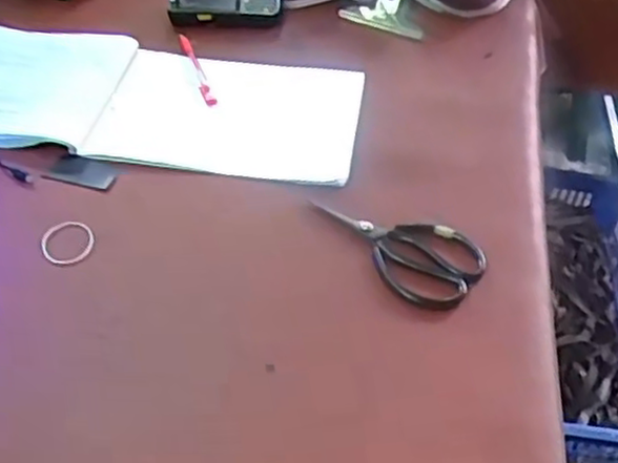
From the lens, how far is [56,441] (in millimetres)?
603

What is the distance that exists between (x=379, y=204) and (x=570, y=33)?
663mm

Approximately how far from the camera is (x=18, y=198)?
0.82 metres

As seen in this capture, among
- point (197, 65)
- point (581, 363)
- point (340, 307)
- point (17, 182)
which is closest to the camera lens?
point (340, 307)

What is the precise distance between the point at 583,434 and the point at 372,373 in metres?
0.61

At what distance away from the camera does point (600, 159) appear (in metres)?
2.13

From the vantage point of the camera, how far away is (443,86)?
99.0 cm

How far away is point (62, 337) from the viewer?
0.69 meters

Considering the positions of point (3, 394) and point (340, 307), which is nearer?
point (3, 394)

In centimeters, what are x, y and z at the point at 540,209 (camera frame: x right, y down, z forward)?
(24.8, -2.4, 81.6)

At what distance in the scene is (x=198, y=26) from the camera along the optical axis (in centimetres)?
109.2

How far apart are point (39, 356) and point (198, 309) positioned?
141mm

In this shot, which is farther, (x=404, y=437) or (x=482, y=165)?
(x=482, y=165)

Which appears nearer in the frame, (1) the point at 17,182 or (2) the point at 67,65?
(1) the point at 17,182

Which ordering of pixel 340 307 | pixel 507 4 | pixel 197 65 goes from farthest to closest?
pixel 507 4 → pixel 197 65 → pixel 340 307

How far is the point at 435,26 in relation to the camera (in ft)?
3.64

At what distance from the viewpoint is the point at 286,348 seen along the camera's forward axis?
0.68m

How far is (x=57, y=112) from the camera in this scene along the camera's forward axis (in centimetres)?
97.3

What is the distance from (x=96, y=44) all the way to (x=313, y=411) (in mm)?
623

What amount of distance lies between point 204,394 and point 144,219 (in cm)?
22.7

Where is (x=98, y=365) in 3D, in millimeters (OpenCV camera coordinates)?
(-181, 116, 669)

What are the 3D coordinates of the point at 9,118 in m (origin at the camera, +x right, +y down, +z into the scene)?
(-0.362, -0.138, 0.947)

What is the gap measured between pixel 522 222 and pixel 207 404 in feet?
1.22
